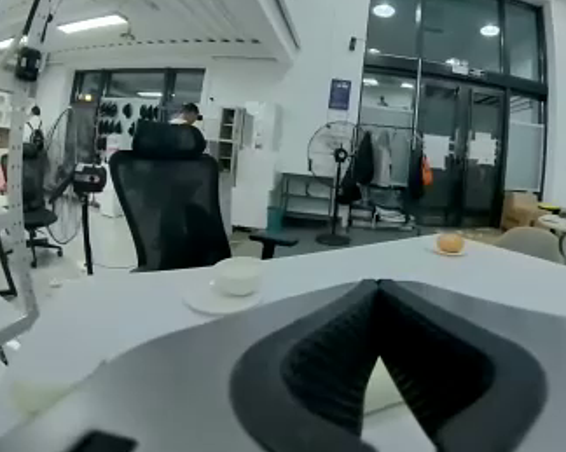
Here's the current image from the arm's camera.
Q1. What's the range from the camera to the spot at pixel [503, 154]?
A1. 308.1 cm

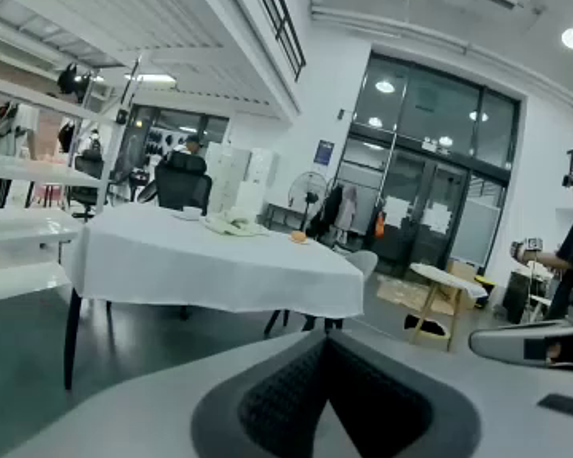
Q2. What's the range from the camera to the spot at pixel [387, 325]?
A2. 215.8 cm

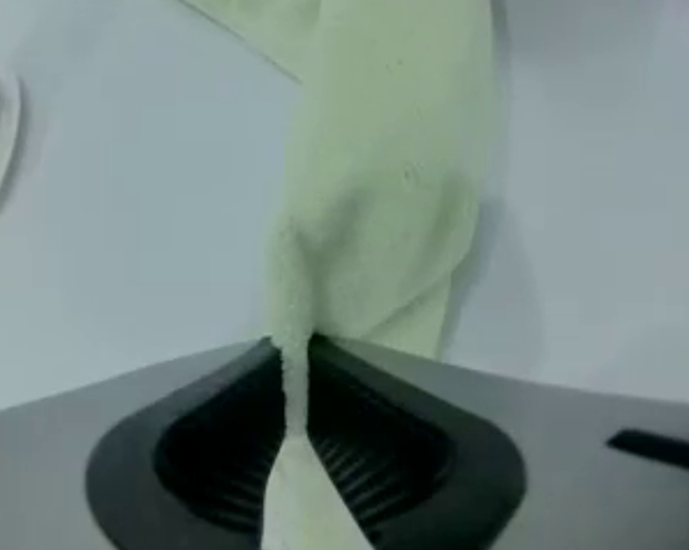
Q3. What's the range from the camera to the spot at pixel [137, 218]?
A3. 16.7 cm

